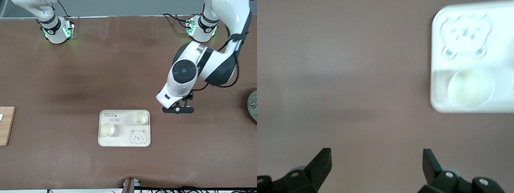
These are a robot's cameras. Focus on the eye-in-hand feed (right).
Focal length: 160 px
How big is the gap between the gripper tips and the tray at x=438, y=80?
Answer: About 251 millimeters.
